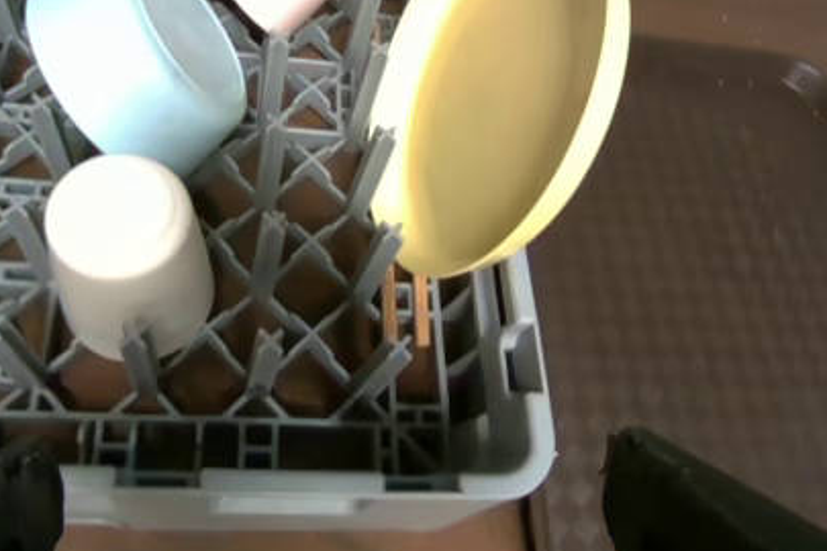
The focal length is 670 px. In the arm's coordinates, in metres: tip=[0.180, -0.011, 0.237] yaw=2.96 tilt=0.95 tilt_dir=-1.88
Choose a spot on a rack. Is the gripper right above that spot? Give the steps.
Rack: pixel (278, 452)
Going straight down, the gripper lands at: (227, 545)
Error right in the image ~ 0.022 m
Error up in the image ~ 0.043 m
Image right, in the arm's axes = (cos(yaw), sin(yaw)) = (cos(2.96), sin(2.96)) = (-0.984, 0.181)
Image up, in the arm's axes = (-sin(yaw), cos(yaw)) = (-0.181, -0.984)
Move = error right * image right + error up * image up = 0.022 * (-0.984, 0.181) + 0.043 * (-0.181, -0.984) = (-0.029, -0.038) m
New position = tip + move = (0.180, -0.011) + (-0.029, -0.038) = (0.151, -0.049) m
Distance to move = sqrt((-0.029)**2 + (-0.038)**2) = 0.048 m
Lined up (within 0.02 m)? 0.048 >= 0.02, so no
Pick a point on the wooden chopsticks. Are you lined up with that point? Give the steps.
Wooden chopsticks: pixel (421, 307)
Going straight down, the gripper lands at: (227, 545)
Error right in the image ~ 0.095 m
Error up in the image ~ 0.120 m
Image right, in the arm's axes = (cos(yaw), sin(yaw)) = (cos(2.96), sin(2.96)) = (-0.984, 0.181)
Image up, in the arm's axes = (-sin(yaw), cos(yaw)) = (-0.181, -0.984)
Move = error right * image right + error up * image up = 0.095 * (-0.984, 0.181) + 0.120 * (-0.181, -0.984) = (-0.115, -0.101) m
New position = tip + move = (0.180, -0.011) + (-0.115, -0.101) = (0.065, -0.112) m
Distance to move = sqrt((-0.115)**2 + (-0.101)**2) = 0.153 m
Lined up (within 0.02 m)? 0.153 >= 0.02, so no
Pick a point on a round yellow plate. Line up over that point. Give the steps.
Round yellow plate: pixel (505, 78)
Going straight down, the gripper lands at: (227, 545)
Error right in the image ~ 0.114 m
Error up in the image ~ 0.206 m
Image right, in the arm's axes = (cos(yaw), sin(yaw)) = (cos(2.96), sin(2.96)) = (-0.984, 0.181)
Image up, in the arm's axes = (-sin(yaw), cos(yaw)) = (-0.181, -0.984)
Move = error right * image right + error up * image up = 0.114 * (-0.984, 0.181) + 0.206 * (-0.181, -0.984) = (-0.149, -0.182) m
New position = tip + move = (0.180, -0.011) + (-0.149, -0.182) = (0.031, -0.193) m
Distance to move = sqrt((-0.149)**2 + (-0.182)**2) = 0.235 m
Lined up to begin with (within 0.02 m)? 0.235 >= 0.02, so no
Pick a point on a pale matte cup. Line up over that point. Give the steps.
Pale matte cup: pixel (131, 252)
Going straight down, the gripper lands at: (227, 545)
Error right in the image ~ -0.051 m
Error up in the image ~ 0.099 m
Image right, in the arm's axes = (cos(yaw), sin(yaw)) = (cos(2.96), sin(2.96)) = (-0.984, 0.181)
Image up, in the arm's axes = (-sin(yaw), cos(yaw)) = (-0.181, -0.984)
Move = error right * image right + error up * image up = -0.051 * (-0.984, 0.181) + 0.099 * (-0.181, -0.984) = (0.032, -0.107) m
New position = tip + move = (0.180, -0.011) + (0.032, -0.107) = (0.212, -0.118) m
Distance to move = sqrt(0.032**2 + (-0.107)**2) = 0.112 m
Lined up to begin with (within 0.02 m)? 0.112 >= 0.02, so no
